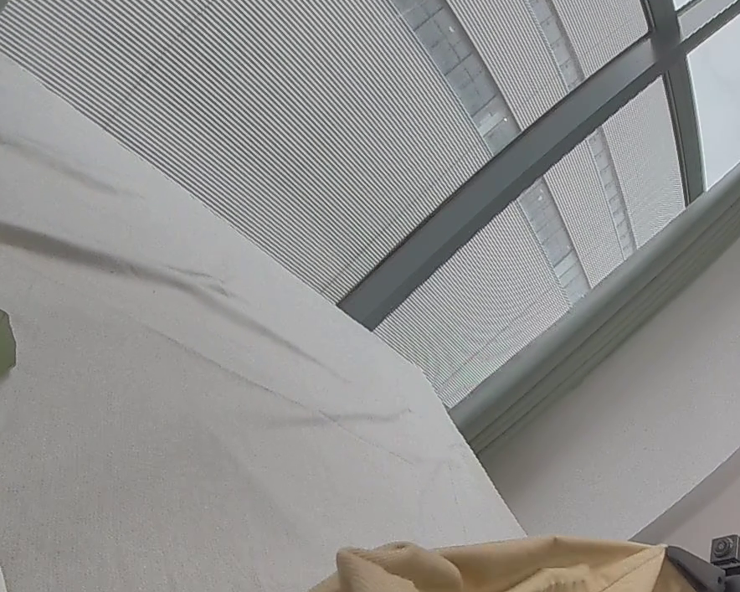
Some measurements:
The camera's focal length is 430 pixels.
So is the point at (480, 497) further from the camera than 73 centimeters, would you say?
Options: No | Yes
Yes
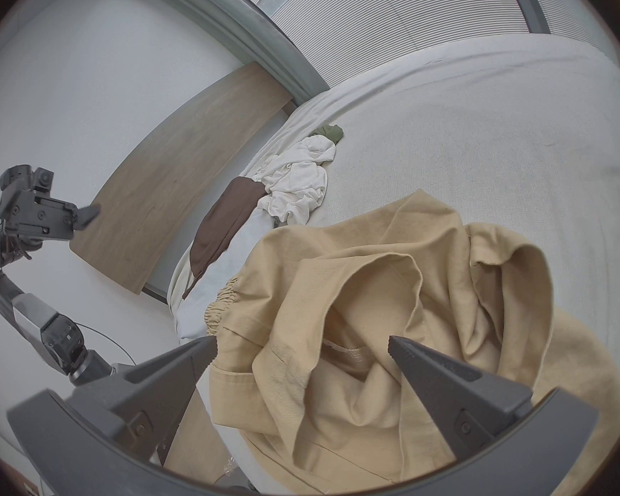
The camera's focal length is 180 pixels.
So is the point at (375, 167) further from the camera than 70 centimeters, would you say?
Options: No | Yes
No
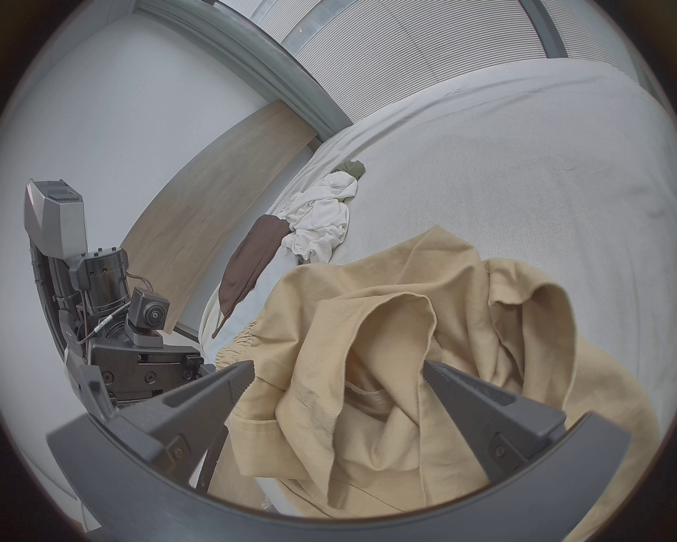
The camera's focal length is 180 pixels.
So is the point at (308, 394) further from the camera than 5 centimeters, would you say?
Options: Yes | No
Yes
